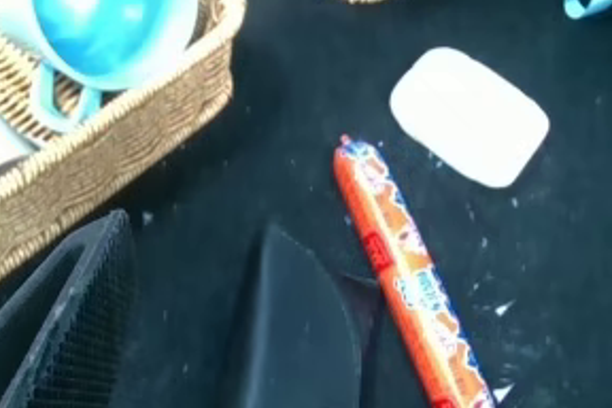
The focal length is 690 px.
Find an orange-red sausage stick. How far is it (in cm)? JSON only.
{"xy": [400, 260], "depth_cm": 34.1}
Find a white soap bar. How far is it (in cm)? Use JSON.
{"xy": [466, 113], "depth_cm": 40.4}
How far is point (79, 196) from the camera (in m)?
0.33
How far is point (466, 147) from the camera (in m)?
0.40
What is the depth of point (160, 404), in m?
0.32
